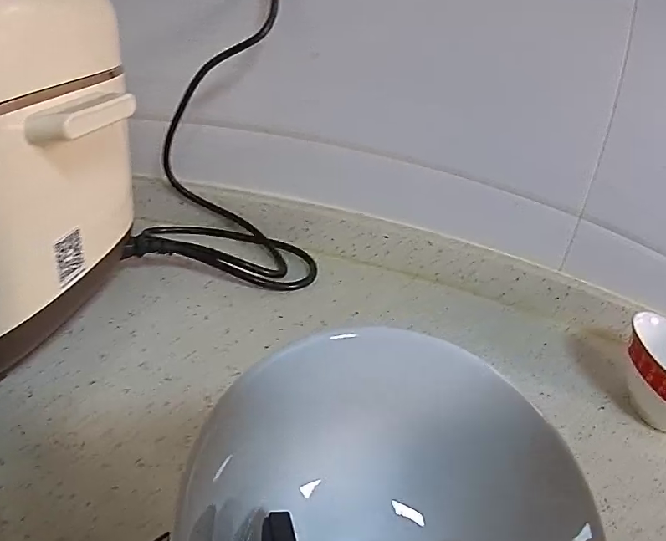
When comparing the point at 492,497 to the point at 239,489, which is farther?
the point at 492,497

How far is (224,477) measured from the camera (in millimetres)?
101

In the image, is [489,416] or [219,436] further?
[489,416]

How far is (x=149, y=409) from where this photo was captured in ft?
0.818

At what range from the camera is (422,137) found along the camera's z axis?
0.398 meters

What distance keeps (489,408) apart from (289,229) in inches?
12.42

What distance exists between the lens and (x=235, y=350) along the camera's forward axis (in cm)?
30.7

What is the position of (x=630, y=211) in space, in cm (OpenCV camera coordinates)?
(25.5, -6.3, 38.9)

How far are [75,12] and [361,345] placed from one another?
228 mm

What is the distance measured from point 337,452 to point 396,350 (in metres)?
0.032

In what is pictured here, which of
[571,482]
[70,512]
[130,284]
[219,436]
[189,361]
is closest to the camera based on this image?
[219,436]

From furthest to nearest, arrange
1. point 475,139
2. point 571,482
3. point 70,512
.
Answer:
point 475,139, point 70,512, point 571,482

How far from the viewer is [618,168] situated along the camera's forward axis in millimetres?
375

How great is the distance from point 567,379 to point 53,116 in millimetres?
364

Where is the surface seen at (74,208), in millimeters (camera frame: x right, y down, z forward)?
(-135, -38, 251)

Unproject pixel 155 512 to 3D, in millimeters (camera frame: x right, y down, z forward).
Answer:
(-76, 104, 196)

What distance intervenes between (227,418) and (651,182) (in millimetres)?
414

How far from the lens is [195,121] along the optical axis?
16.28 inches

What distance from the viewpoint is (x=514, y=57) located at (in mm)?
354

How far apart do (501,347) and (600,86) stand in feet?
0.730

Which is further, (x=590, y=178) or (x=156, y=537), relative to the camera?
(x=590, y=178)

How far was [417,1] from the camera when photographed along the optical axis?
34.8 centimetres

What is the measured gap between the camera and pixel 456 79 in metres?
0.372
